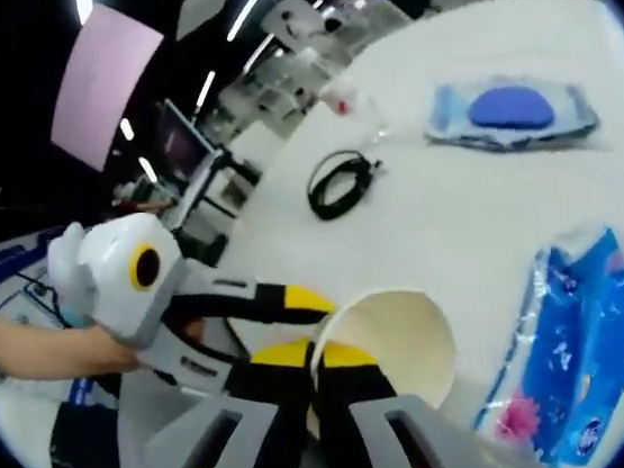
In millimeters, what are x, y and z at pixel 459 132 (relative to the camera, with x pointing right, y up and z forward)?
(166, 115, 215)

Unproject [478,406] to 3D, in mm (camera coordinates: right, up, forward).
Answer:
(107, -110, 94)

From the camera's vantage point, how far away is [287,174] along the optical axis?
1.786 ft

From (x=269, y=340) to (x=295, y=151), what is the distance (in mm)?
478

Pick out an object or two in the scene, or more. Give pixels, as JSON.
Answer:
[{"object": "blue tissue pack", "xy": [569, 348]}]

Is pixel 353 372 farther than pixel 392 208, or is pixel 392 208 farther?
pixel 392 208

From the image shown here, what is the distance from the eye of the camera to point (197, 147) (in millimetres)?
644

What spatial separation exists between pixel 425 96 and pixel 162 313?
442mm

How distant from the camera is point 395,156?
0.293 meters

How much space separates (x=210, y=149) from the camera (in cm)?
61.6

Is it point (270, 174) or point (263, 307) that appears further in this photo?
point (270, 174)

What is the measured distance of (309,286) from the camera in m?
0.280

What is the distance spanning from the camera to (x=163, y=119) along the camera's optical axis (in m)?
0.604

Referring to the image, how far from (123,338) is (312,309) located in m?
0.130

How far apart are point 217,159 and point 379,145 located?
0.472 metres

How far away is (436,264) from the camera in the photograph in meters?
0.178

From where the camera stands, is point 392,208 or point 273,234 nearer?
point 392,208

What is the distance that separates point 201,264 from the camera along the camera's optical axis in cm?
17.3
